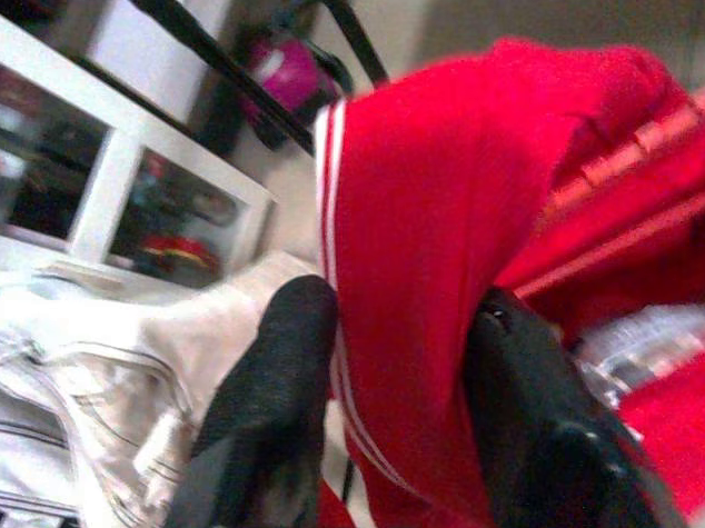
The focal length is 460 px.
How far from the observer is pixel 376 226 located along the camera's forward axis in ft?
0.27

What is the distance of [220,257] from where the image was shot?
1.03 m

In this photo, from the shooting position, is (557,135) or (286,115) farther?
(286,115)

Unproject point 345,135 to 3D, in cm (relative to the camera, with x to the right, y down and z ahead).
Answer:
(-0.1, -2.3, 8.0)

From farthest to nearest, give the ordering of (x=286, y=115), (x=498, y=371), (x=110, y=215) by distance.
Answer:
(x=110, y=215), (x=286, y=115), (x=498, y=371)

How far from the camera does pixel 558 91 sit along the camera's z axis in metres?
0.09

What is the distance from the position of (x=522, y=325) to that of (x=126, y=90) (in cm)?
86.7

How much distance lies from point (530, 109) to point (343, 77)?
3.393ft

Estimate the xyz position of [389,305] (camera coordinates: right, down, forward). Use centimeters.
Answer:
(0.7, 0.8, 8.4)

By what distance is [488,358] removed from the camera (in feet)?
0.24

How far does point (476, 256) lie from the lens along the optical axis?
0.08m

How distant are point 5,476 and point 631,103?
1.502 ft

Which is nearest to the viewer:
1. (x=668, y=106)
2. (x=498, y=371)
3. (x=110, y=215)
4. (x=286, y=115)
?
(x=498, y=371)

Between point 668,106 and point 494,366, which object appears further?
point 668,106

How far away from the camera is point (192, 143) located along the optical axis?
876 millimetres

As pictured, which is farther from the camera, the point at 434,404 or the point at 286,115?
the point at 286,115

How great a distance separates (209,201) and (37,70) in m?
0.39

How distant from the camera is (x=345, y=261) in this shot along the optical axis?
0.09 metres

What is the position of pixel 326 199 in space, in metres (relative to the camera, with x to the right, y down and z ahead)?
(-0.005, -0.012, 0.086)

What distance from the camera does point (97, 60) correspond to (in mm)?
713

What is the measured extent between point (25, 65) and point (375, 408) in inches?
30.30

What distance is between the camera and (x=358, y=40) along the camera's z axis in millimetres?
641

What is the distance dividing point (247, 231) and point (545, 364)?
1027mm
